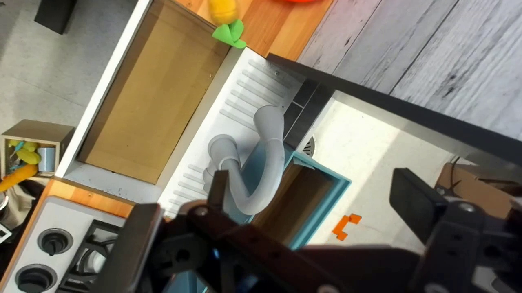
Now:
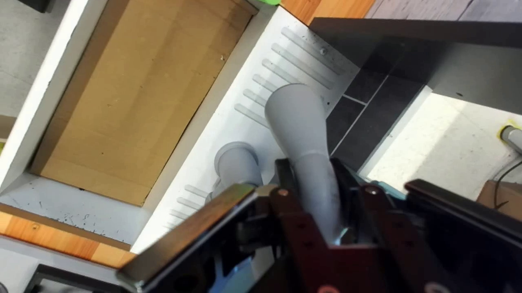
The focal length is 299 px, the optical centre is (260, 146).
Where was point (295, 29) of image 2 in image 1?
[257, 60]
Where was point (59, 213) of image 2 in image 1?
[103, 187]
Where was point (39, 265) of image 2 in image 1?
[93, 220]
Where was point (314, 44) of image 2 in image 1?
[270, 69]
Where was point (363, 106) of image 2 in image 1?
[302, 108]
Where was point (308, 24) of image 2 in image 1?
[265, 57]
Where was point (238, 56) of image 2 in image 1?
[221, 76]
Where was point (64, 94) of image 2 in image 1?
[102, 105]
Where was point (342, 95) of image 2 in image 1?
[292, 101]
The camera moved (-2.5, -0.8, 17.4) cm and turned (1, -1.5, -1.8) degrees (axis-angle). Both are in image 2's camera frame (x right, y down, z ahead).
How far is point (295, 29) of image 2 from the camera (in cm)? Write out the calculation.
In image 1: (257, 60)
Lens distortion: small
Corrected for the turn = (257, 60) rotated by (-1, 1.5, 1.8) degrees = (267, 66)
Disparity in y = 66 - 29 = 37 px
Pixels from centre = 66 - 146 = -80 px
Depth = (focal length · move down - pixels from centre · move ahead) / disparity = (299 · (-0.8) - (-80) · 17.4) / 37 = (-239.2 - (-1392)) / 37 = 1152.8 / 37 = 31.2 cm
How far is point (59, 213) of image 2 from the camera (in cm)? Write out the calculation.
In image 1: (103, 187)
Lens distortion: small
Corrected for the turn = (103, 187) rotated by (-1, 1.5, 1.8) degrees = (111, 187)
Disparity in x = 111 - 59 = 52 px
Pixels from centre = 111 - 260 = -149 px
Depth = (focal length · move right - pixels from centre · move ahead) / disparity = (299 · (-2.5) - (-149) · 17.4) / 52 = (-747.5 - (-2592.6)) / 52 = 1845.1 / 52 = 35.5 cm
